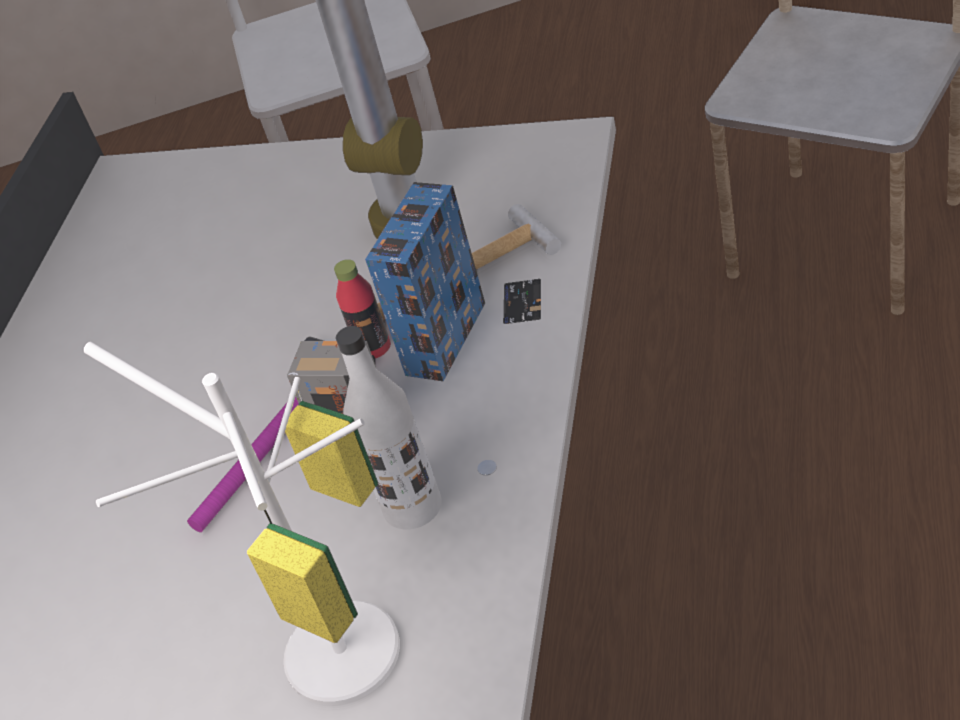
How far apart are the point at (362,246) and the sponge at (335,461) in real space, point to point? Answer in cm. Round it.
74
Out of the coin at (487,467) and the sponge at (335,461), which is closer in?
sponge
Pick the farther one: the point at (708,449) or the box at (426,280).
point at (708,449)
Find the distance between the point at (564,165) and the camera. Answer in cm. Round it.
222
